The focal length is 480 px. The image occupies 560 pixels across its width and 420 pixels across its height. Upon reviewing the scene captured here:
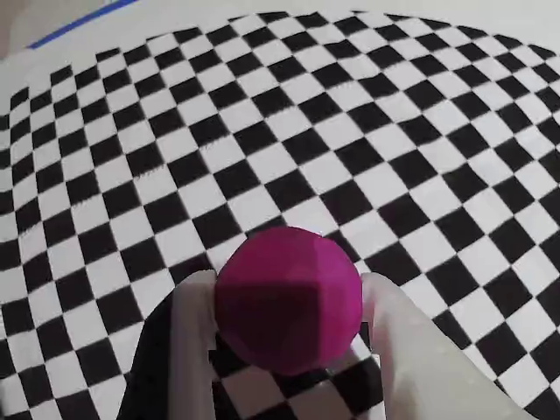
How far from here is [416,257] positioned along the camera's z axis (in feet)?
0.711

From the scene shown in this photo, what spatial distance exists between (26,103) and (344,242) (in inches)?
10.25

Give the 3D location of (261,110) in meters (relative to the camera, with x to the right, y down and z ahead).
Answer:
(-0.031, -0.055, 0.271)

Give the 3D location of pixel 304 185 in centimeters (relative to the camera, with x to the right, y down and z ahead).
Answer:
(-0.5, -1.1, 24.1)

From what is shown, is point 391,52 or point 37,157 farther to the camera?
point 391,52

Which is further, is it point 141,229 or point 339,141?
point 339,141

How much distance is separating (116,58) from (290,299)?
0.912 ft

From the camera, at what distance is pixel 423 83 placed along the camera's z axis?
11.03 inches

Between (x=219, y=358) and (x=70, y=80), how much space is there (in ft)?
0.785

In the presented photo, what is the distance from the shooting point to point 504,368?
0.605 feet

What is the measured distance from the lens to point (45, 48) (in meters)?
0.333

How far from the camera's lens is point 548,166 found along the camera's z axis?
0.803 feet

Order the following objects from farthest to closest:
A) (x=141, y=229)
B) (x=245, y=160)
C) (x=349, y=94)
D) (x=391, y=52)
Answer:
1. (x=391, y=52)
2. (x=349, y=94)
3. (x=245, y=160)
4. (x=141, y=229)

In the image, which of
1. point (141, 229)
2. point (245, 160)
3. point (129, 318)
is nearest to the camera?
point (129, 318)

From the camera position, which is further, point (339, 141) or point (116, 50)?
point (116, 50)

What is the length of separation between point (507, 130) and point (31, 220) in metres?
0.284

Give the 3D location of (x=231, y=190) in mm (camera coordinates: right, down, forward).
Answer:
(-42, -8, 241)

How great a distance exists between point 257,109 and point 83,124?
11.7cm

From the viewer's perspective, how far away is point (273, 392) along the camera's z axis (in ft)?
0.605

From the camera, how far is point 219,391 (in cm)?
18.4

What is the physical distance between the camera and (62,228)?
0.229 meters

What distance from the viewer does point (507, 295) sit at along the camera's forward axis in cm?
20.4
